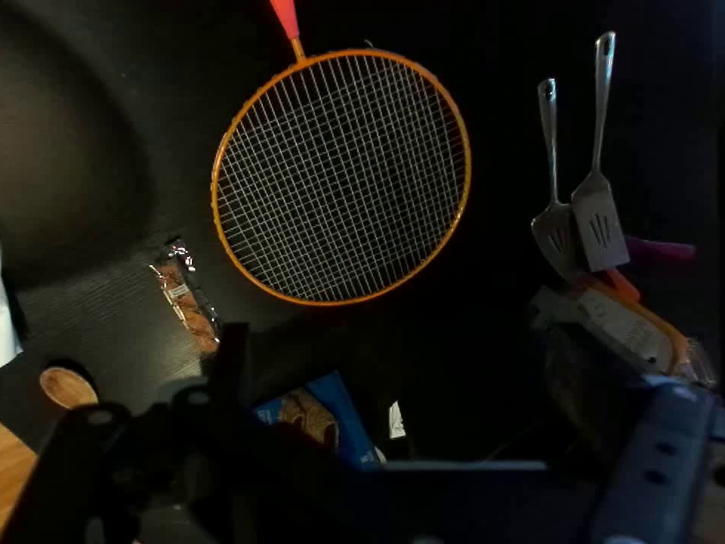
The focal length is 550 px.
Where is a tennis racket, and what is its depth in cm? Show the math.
Pixel: (341, 178)
Edges: (297, 304), (386, 51)
Apparent span = sqrt((386 - 297)^2 + (304 - 51)^2) = 268 px
True span ≈ 29.7 cm
Depth = focal length * true span / apparent span = 550 * 29.7 / 268 = 61.0 cm
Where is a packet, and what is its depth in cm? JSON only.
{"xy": [188, 304], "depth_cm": 64.2}
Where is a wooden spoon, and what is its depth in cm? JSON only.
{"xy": [69, 387], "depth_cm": 65.0}
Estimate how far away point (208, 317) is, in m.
0.656
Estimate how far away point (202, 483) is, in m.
0.117
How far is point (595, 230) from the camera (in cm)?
72.1
